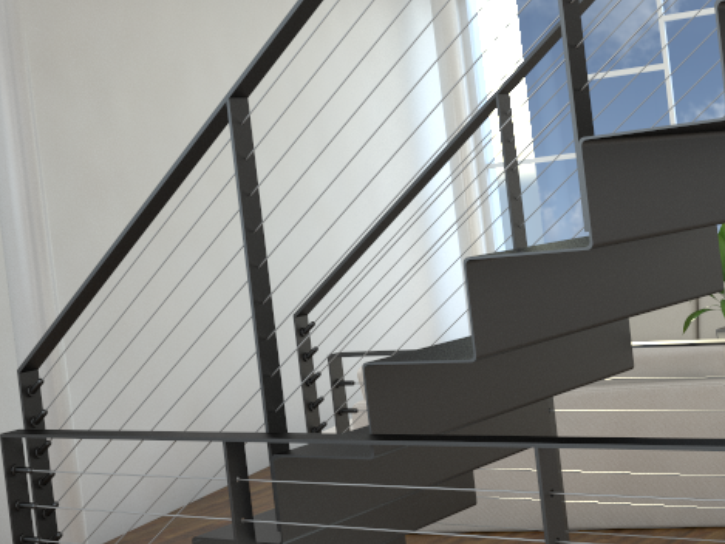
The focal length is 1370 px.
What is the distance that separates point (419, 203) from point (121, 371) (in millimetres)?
3183

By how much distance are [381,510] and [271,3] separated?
13.0ft

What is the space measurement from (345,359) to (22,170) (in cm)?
294

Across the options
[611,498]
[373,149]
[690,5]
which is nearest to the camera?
[611,498]

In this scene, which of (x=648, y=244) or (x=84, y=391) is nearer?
(x=648, y=244)

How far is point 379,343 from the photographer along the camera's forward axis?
7403mm

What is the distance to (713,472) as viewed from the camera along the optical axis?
415cm

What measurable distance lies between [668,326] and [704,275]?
4.07 m

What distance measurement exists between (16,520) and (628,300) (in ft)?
4.57

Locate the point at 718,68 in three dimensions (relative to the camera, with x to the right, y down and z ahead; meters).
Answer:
(2.23, -1.27, 8.42)

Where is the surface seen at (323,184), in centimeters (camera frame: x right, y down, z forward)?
(-19, -44, 696)

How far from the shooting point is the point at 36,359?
9.91 feet

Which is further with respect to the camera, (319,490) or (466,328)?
(466,328)

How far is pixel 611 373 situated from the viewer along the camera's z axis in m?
3.01

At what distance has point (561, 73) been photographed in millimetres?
8827

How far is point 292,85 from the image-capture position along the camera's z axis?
6749 millimetres

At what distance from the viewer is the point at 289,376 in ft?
21.2

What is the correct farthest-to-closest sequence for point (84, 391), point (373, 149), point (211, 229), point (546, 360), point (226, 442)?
point (373, 149) > point (211, 229) > point (84, 391) > point (546, 360) > point (226, 442)

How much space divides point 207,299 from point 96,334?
0.80m

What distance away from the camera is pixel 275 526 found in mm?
2720

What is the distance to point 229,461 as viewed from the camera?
255 centimetres

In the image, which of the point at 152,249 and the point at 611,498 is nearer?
the point at 611,498

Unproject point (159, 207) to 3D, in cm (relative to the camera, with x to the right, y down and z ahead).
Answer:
(-40, -13, 274)
